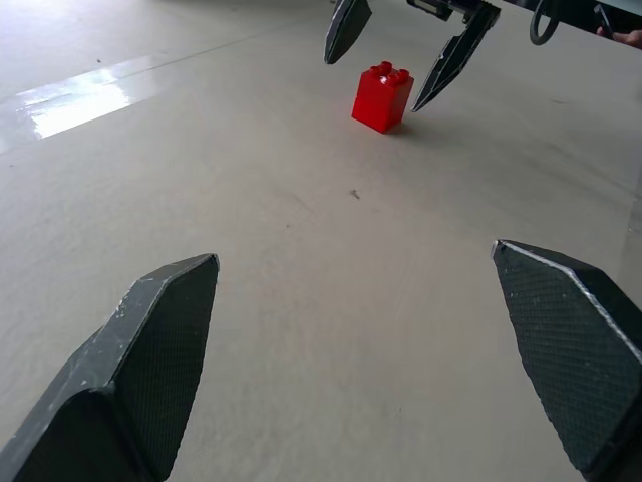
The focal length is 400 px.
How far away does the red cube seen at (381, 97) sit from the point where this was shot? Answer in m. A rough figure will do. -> 0.29
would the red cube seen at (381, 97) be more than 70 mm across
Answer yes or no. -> No.
